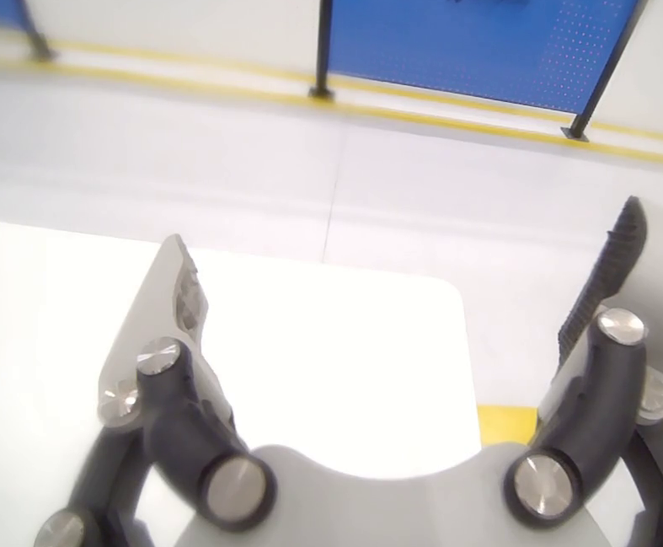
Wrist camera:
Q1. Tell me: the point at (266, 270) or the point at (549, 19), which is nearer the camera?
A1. The point at (266, 270) is nearer.

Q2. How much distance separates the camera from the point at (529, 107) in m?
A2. 1.95 m, roughly.

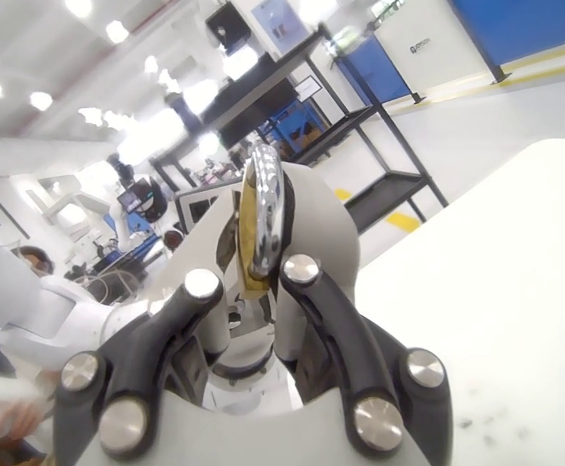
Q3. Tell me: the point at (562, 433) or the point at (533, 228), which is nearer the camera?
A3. The point at (562, 433) is nearer.

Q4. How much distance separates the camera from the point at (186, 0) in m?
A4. 4.67 m, roughly.

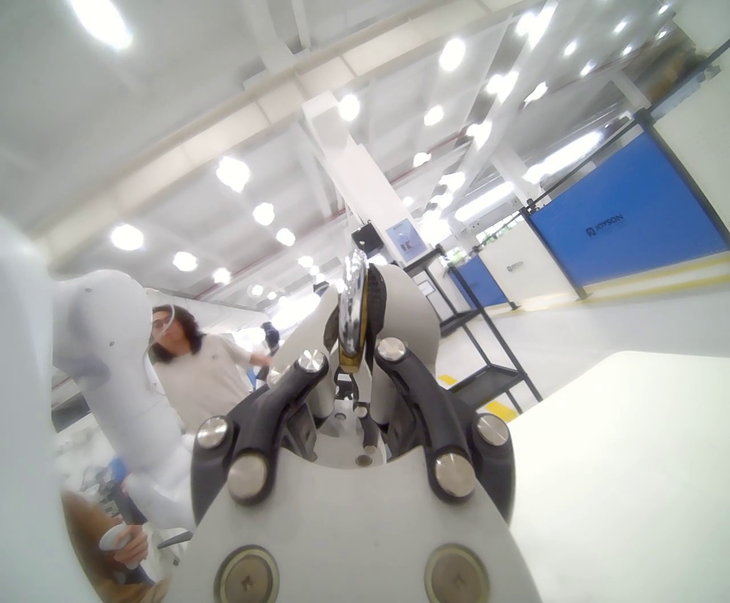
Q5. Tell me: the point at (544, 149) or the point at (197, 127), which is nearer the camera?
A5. The point at (197, 127) is nearer.

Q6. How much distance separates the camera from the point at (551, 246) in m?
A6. 2.98 m, roughly.

